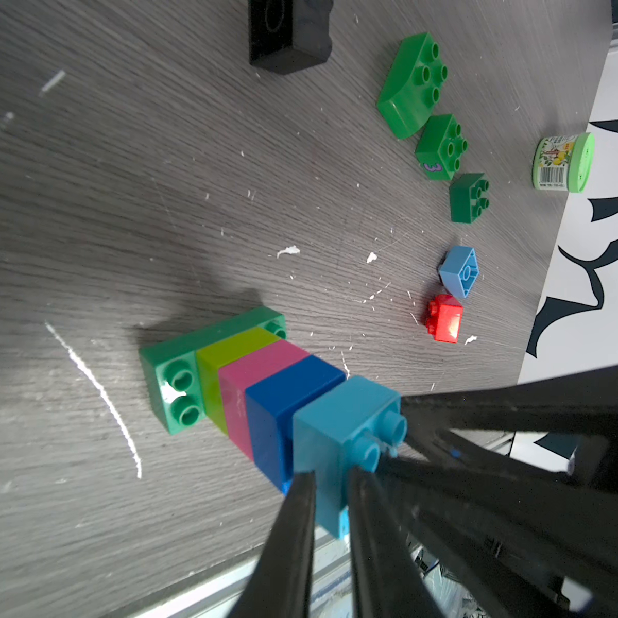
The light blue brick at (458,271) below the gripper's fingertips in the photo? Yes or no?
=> No
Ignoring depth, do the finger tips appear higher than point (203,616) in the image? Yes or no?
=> Yes
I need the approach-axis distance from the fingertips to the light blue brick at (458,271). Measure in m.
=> Approx. 0.218 metres
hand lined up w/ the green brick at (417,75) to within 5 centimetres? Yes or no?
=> No
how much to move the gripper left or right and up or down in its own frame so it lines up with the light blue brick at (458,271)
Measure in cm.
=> Right 11.4 centimetres and down 3.0 centimetres
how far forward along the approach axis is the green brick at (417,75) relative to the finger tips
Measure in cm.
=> Approx. 17.9 centimetres
